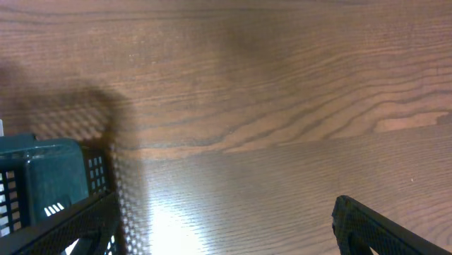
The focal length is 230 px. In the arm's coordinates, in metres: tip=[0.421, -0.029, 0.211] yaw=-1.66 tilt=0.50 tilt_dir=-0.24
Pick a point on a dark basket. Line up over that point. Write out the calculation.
Dark basket: pixel (42, 176)
Spot straight below the gripper: (210, 163)
Gap right in the image ≈ -0.216 m
Gap up in the image ≈ -0.018 m
Image right, in the arm's axes = (cos(yaw), sin(yaw)) = (cos(-1.66), sin(-1.66)) = (-0.089, -0.996)
Image up, in the arm's axes = (-sin(yaw), cos(yaw)) = (0.996, -0.089)
Move = gap right × image right + gap up × image up = -0.216 × (-0.089, -0.996) + (-0.018) × (0.996, -0.089) = (0.001, 0.217) m
Goal = tip + move = (0.421, -0.029) + (0.001, 0.217) = (0.422, 0.188) m
Length of the move = √(0.001² + 0.217²) = 0.217 m
Lined up before moving (within 0.02 m)? 0.217 ≥ 0.02, so no
